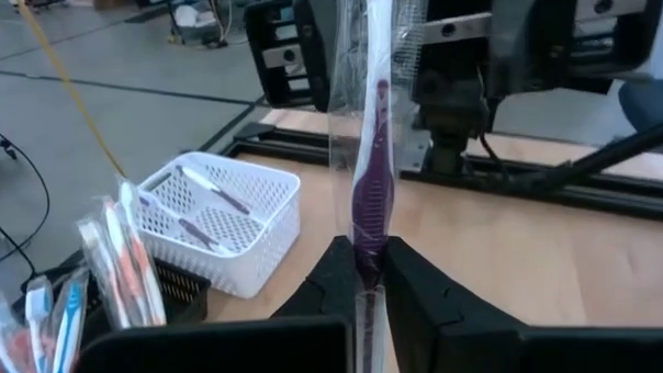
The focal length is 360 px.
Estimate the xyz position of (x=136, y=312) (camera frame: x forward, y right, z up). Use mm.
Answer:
(350, -192, -124)

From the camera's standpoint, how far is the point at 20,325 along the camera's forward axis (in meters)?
0.323

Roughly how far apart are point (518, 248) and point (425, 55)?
35.8cm

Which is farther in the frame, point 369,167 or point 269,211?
point 269,211

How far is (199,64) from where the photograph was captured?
3.647 metres

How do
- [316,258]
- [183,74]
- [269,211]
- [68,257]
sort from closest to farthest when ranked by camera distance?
[316,258] < [269,211] < [68,257] < [183,74]

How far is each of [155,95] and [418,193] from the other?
312.7 cm

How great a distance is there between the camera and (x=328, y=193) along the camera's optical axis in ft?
1.807

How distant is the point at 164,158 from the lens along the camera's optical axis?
2267 millimetres

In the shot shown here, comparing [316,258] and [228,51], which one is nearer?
[316,258]

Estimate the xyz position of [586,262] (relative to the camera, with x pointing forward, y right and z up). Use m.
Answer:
(0.418, 0.307, -0.092)

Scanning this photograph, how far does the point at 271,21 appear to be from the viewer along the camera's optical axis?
18.5cm

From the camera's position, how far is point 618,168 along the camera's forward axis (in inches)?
21.43

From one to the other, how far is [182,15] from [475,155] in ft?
14.997

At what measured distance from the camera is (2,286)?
1519 mm

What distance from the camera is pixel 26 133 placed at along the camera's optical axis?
104.06 inches

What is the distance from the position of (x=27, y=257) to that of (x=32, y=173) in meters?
0.823

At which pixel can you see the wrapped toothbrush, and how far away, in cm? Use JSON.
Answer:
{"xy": [373, 151], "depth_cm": 8.9}
